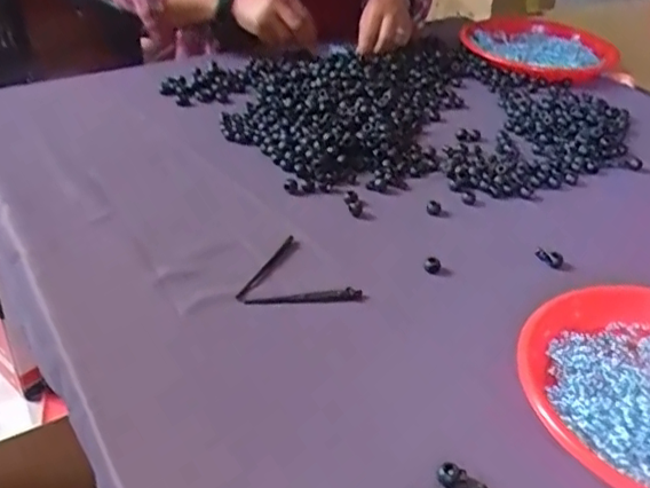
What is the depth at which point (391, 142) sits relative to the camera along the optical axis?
78.7cm

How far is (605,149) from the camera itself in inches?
32.06

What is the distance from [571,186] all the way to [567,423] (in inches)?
14.60

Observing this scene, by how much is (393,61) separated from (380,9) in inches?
3.33

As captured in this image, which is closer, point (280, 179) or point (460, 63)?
point (280, 179)

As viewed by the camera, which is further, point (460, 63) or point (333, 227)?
point (460, 63)

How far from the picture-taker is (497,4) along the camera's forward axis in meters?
2.196

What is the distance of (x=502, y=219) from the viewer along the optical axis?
27.31 inches

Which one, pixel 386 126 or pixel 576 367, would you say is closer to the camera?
pixel 576 367

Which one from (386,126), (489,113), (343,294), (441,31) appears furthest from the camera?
(441,31)

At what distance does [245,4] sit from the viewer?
3.155 ft

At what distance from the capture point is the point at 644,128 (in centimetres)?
86.6

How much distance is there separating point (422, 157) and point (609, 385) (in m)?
0.374

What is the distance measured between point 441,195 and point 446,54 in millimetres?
409

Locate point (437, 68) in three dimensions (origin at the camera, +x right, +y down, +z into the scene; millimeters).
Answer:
(172, -268, 1002)

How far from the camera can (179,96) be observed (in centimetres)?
94.1

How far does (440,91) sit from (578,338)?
507 mm

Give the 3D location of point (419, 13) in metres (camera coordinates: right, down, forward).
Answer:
(0.161, -0.394, 1.121)

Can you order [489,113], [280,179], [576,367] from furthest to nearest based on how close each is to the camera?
[489,113] → [280,179] → [576,367]

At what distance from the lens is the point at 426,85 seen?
0.953 m

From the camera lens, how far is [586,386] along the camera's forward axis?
49.4 cm

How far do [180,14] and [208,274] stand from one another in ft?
1.974

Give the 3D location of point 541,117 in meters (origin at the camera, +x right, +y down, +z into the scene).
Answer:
(0.290, -0.169, 0.880)
